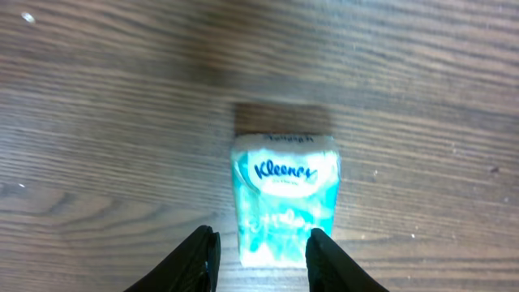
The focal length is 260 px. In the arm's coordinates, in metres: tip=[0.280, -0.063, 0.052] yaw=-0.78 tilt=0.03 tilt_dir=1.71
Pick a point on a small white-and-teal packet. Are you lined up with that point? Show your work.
Small white-and-teal packet: at (285, 165)
Spot straight below the gripper: (260, 187)
Gap right in the picture ≈ 0.013 m
Gap up in the picture ≈ 0.011 m
Picture right, in the arm's axes = (cos(yaw), sin(yaw)) = (cos(-0.78), sin(-0.78)) = (0.711, -0.703)
Picture up, in the arm's axes = (-sin(yaw), cos(yaw)) = (0.703, 0.711)
Move = gap right × picture right + gap up × picture up = 0.013 × (0.711, -0.703) + 0.011 × (0.703, 0.711) = (0.017, -0.001) m
Target = tip + move = (0.280, -0.063) + (0.017, -0.001) = (0.297, -0.064) m
Length of the move = √(0.017² + (-0.001)²) = 0.017 m
Lined up (within 0.02 m)? 0.017 < 0.02, so yes
